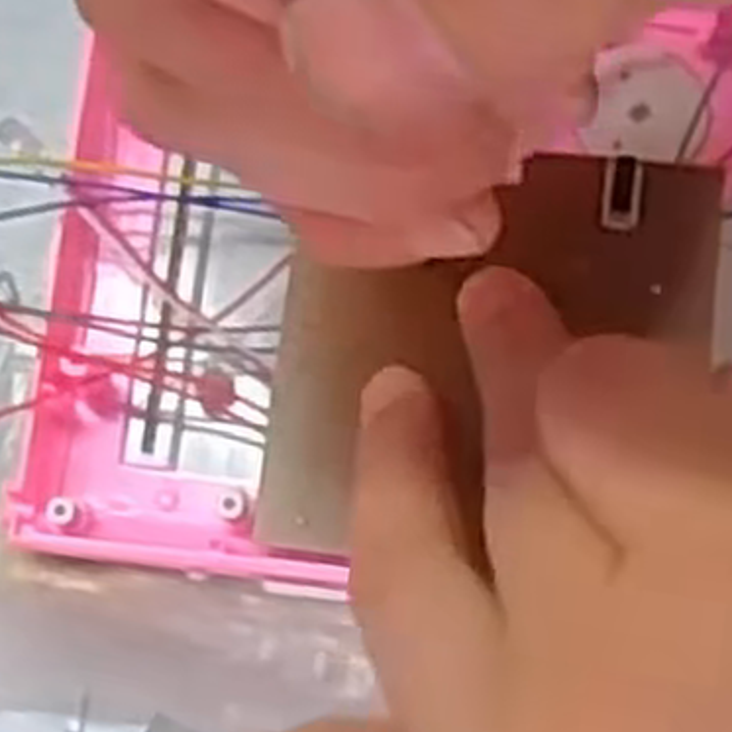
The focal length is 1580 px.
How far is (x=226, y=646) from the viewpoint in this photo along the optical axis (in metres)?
0.27

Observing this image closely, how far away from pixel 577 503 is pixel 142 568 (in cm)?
8.8

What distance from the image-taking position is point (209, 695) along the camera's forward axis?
0.27 m

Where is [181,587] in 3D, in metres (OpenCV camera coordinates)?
(-0.031, 0.038, 0.265)

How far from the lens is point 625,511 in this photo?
7.78 inches

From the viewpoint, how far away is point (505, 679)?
0.677ft

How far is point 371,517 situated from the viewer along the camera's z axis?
0.23 meters

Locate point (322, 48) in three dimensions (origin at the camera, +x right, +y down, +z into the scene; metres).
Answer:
(-0.004, -0.028, 0.143)

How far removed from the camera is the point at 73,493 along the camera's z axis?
0.27 m

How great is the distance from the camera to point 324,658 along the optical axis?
26.2cm

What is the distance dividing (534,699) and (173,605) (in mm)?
85

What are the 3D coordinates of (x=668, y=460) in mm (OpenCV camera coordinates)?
(38, 12, 197)

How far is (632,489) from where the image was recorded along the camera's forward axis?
198 millimetres

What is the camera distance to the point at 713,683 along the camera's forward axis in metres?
0.18
